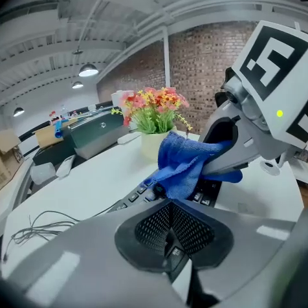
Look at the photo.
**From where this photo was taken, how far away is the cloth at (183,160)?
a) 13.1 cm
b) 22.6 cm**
a

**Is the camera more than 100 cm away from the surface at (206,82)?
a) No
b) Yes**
b

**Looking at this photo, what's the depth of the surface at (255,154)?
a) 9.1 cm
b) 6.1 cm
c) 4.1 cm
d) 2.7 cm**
b

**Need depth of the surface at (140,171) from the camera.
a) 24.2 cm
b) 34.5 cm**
a

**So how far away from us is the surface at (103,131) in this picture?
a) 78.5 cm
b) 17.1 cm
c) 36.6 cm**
c

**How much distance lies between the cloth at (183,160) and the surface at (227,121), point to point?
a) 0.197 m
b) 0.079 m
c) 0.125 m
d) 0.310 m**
b

